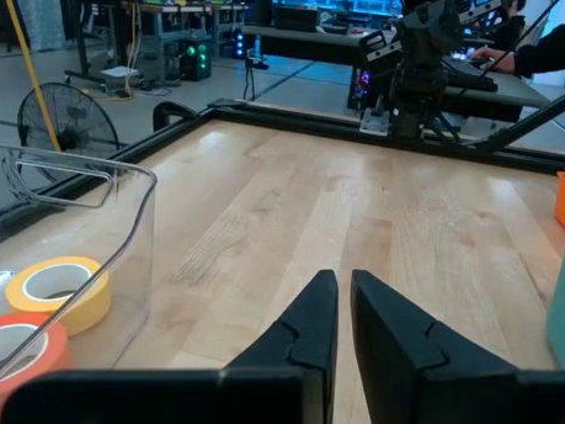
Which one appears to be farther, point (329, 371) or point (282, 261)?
point (282, 261)

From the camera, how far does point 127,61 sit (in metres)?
4.249

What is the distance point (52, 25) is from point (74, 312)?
507.6 centimetres

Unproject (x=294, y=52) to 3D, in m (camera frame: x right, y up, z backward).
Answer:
(0.034, 0.421, -1.052)

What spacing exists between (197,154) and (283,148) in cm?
14.1

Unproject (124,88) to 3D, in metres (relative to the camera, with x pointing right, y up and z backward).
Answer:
(-1.552, 1.224, -4.024)

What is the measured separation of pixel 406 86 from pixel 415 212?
28.2 centimetres

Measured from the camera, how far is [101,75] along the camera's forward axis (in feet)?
13.057

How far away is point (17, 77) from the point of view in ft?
12.970

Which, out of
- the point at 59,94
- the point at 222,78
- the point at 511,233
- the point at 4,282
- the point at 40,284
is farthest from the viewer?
the point at 222,78

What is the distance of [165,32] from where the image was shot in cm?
429.5

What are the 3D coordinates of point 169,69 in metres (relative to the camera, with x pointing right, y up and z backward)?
(-1.245, 1.572, -4.476)

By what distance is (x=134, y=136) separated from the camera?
3150mm

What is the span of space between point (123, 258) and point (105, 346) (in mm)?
78

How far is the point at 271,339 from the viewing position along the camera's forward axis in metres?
0.068

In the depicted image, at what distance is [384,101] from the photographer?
82.8 centimetres

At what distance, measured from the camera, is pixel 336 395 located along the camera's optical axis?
0.829 feet

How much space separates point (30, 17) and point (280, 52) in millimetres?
4295

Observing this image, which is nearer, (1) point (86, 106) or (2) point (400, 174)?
(2) point (400, 174)

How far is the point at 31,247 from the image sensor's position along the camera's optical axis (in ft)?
1.209

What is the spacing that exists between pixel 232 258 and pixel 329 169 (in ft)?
0.870

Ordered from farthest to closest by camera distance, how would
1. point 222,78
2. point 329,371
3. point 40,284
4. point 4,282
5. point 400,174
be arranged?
point 222,78, point 400,174, point 4,282, point 40,284, point 329,371

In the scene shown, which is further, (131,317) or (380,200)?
(380,200)
